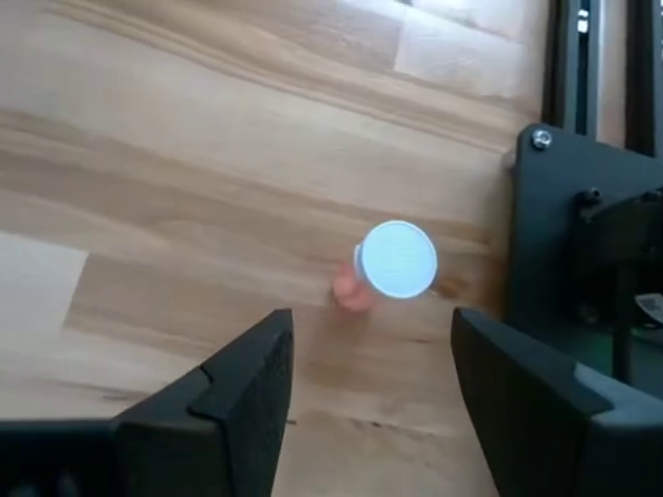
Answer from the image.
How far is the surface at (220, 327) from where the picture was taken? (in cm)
Approximately 19.4 centimetres.

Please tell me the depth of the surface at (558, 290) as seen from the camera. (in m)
It's about 0.204 metres away.

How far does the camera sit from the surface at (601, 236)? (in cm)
Maybe 17.8 centimetres.

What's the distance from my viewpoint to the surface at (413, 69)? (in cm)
That's 24.6 centimetres.

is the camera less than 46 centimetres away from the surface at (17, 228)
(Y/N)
Y

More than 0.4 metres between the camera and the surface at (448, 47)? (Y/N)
N

